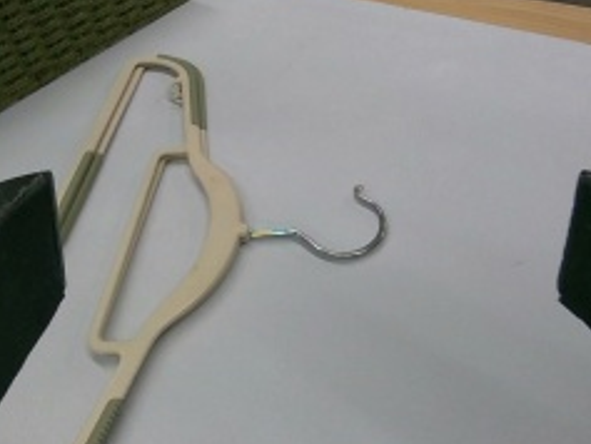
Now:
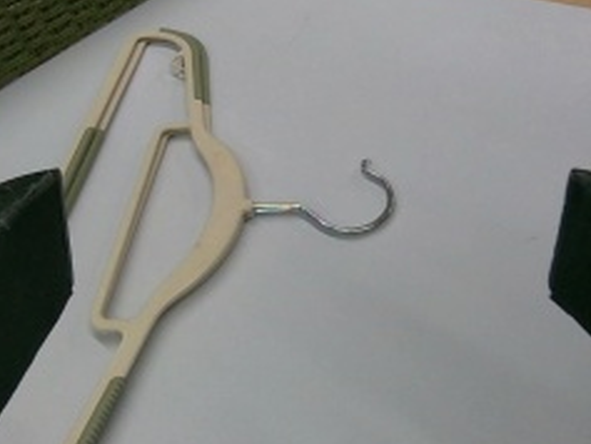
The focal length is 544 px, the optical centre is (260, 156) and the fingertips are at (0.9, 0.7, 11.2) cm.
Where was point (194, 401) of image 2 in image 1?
[191, 422]
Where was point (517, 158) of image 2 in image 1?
[505, 184]
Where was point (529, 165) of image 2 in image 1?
[518, 191]
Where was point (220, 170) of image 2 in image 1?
[217, 195]
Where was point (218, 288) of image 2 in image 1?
[215, 310]
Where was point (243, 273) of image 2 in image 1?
[239, 295]
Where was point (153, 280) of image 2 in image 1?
[151, 302]
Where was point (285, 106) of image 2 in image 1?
[280, 131]
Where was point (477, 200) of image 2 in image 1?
[467, 225]
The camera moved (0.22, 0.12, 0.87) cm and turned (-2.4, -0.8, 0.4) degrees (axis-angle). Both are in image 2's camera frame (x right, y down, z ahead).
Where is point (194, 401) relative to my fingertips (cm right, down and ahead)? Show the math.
Match in image 1: (191, 422)
Lens distortion: small
Corrected for the turn = (191, 422) rotated by (2.4, 0.8, -0.4) degrees = (202, 394)
Disparity in x = 202 − 194 = 8 px, too small to triangulate
Estimated depth ≈ 23.4 cm
Right of the camera = (x − centre x) × depth / focal length = (194 − 260) × 23.4 / 544 = -2.8 cm
Down from the camera = (y − centre y) × depth / focal length = (401 − 156) × 23.4 / 544 = 10.5 cm
Offset = (right, down, depth) − fingertips = (-2.8, 10.5, 23.4) − (0.9, 0.7, 11.2) = (-3.7, 9.8, 12.2) cm
Between the fingers? no
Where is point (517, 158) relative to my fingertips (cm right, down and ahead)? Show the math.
Match in image 1: (505, 184)
Lens distortion: small
Corrected for the turn = (505, 184) rotated by (2.4, 0.8, -0.4) degrees = (514, 160)
Disparity in x = 514 − 517 = -3 px, too small to triangulate
Estimated depth ≈ 30.3 cm
Right of the camera = (x − centre x) × depth / focal length = (517 − 260) × 30.3 / 544 = 14.3 cm
Down from the camera = (y − centre y) × depth / focal length = (158 − 156) × 30.3 / 544 = 0.1 cm
Offset = (right, down, depth) − fingertips = (14.3, 0.1, 30.3) − (0.9, 0.7, 11.2) = (13.4, -0.6, 19.1) cm
Between the fingers? no
